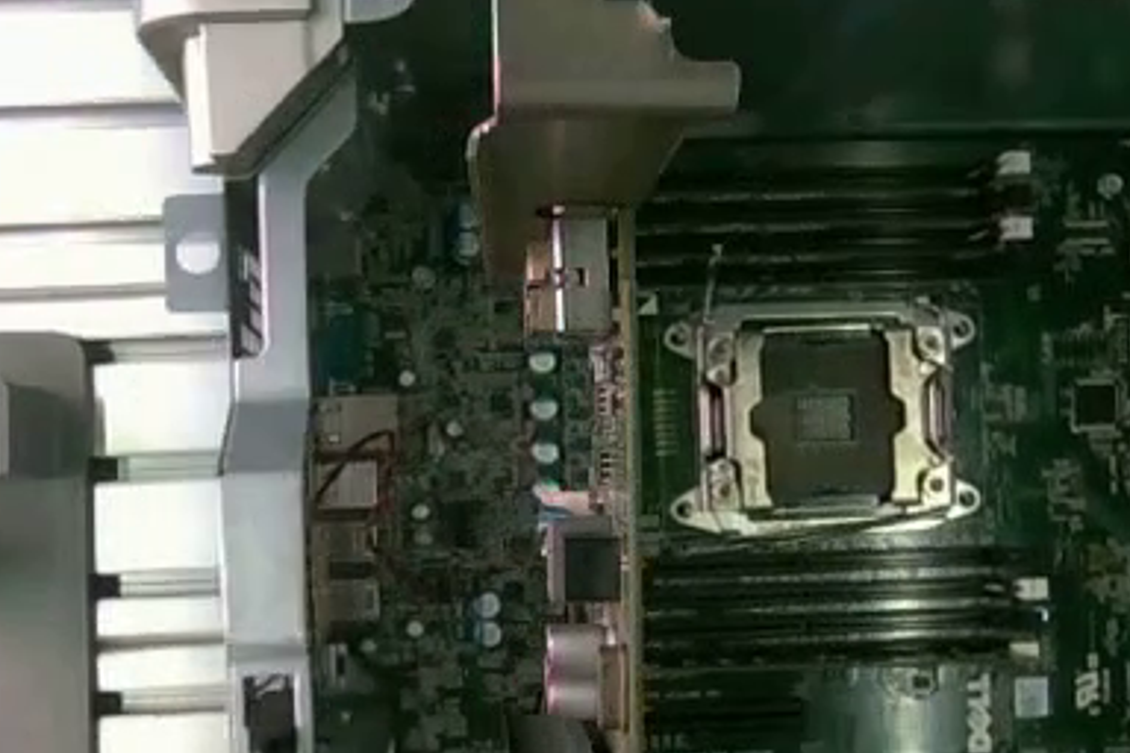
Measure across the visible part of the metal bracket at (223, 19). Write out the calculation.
True size ≈ 4.1 cm
Edge pixels: (136, 19), (339, 19)
Apparent size = 339 - 136 = 203 px
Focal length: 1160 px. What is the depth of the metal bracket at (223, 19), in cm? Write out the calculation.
Distance from the camera = focal length × true size / apparent size = 1160 × 4.1 / 203 = 23.4 cm
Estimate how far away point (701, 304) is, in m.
0.377
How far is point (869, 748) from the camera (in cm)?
38.3
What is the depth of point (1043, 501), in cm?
38.4
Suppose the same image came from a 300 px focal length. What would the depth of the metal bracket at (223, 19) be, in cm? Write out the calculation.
Distance from the camera = focal length × true size / apparent size = 300 × 4.1 / 203 = 6.1 cm
